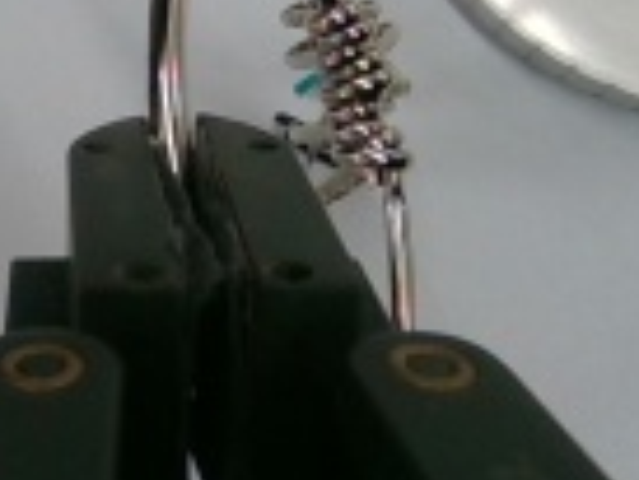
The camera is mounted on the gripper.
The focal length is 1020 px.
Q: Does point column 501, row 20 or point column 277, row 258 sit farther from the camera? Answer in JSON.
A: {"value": "point column 501, row 20"}
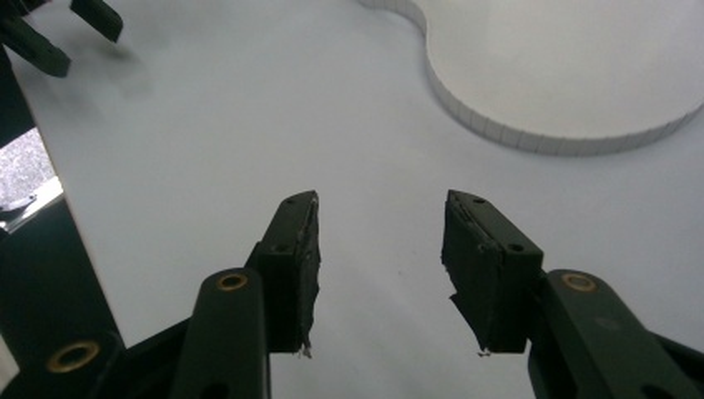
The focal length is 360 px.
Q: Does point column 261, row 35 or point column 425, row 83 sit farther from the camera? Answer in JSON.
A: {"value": "point column 261, row 35"}
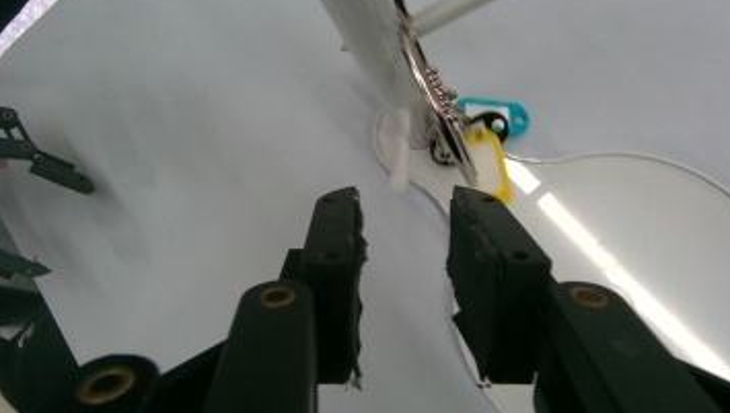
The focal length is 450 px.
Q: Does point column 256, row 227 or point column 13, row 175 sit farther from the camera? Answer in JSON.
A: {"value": "point column 13, row 175"}
